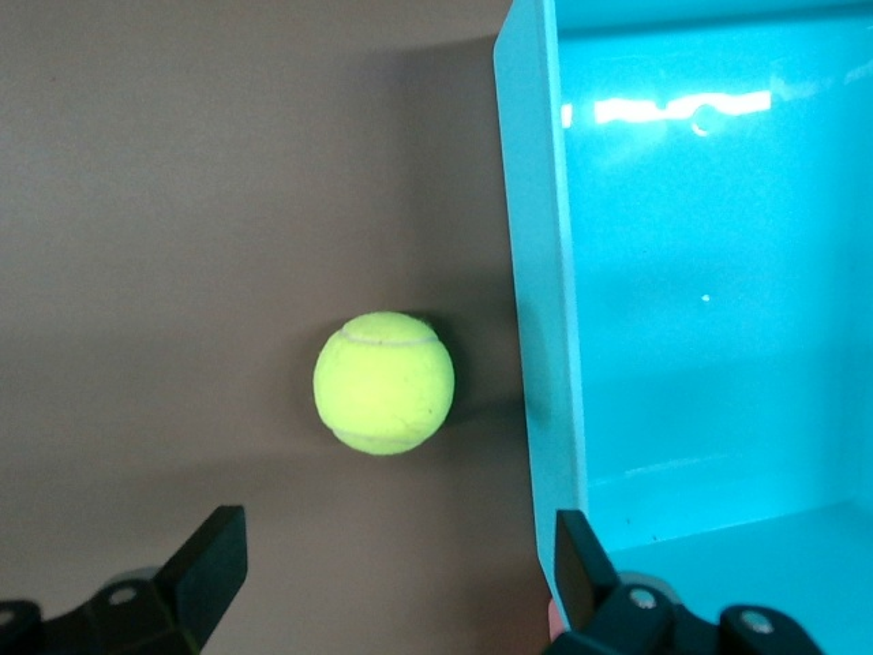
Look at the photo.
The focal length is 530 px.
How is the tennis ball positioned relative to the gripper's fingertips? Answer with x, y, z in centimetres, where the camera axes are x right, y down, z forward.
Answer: (-1.3, -3.9, 6.3)
